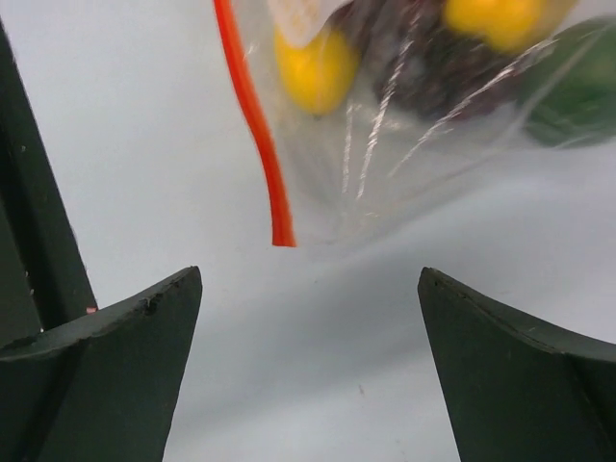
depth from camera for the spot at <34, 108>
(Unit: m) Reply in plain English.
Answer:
0.294m from the camera.
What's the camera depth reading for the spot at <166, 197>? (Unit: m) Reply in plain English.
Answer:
The depth is 0.287m.
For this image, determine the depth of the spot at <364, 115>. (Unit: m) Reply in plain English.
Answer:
Maybe 0.290m.
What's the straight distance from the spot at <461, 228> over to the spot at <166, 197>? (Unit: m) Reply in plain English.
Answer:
About 0.226m.
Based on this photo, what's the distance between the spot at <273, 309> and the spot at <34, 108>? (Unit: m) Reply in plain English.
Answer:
I get 0.247m.
